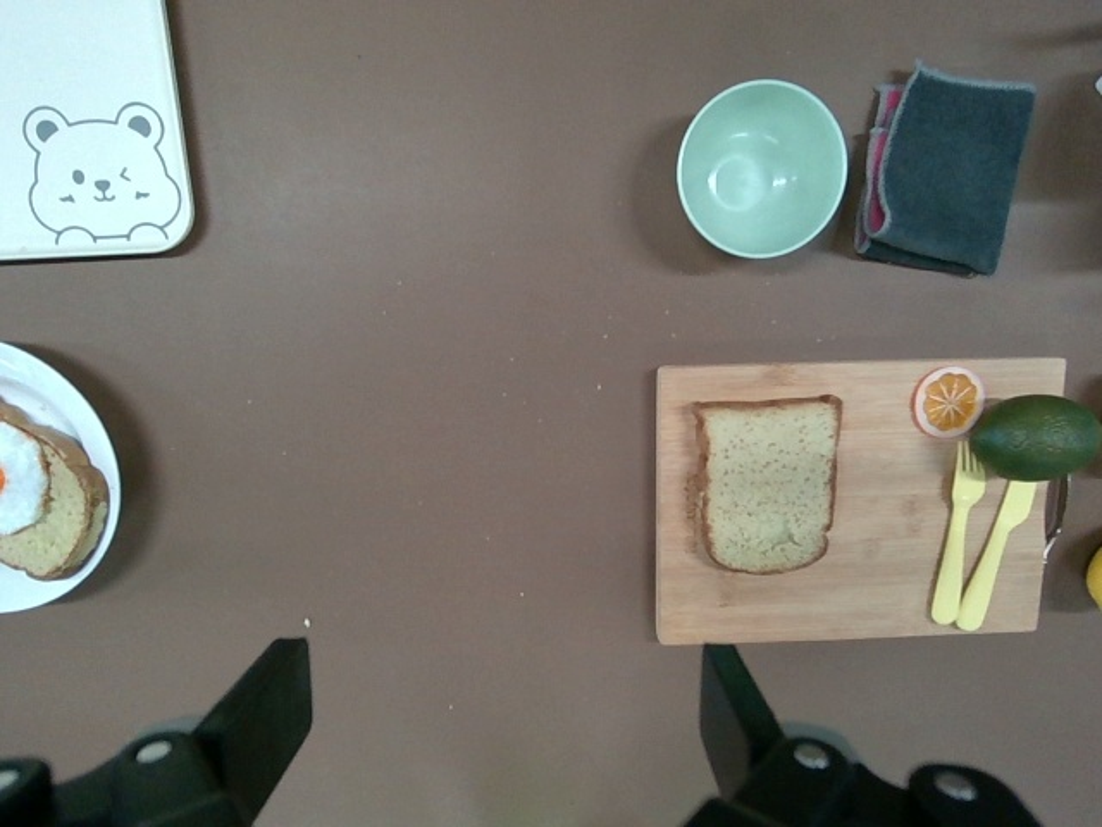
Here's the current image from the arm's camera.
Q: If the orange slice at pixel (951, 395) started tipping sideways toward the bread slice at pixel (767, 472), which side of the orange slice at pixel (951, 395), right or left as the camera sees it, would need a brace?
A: left
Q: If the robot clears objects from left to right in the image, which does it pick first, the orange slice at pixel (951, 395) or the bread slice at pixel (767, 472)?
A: the bread slice
